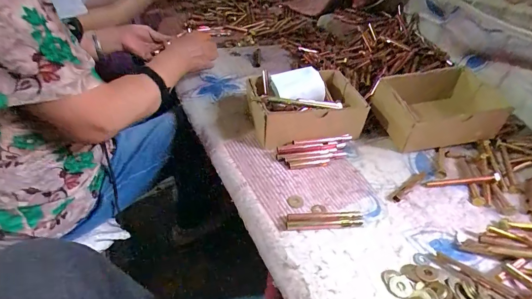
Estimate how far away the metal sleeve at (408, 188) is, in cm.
49.1
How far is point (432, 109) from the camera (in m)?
0.535
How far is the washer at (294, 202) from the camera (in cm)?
46.3
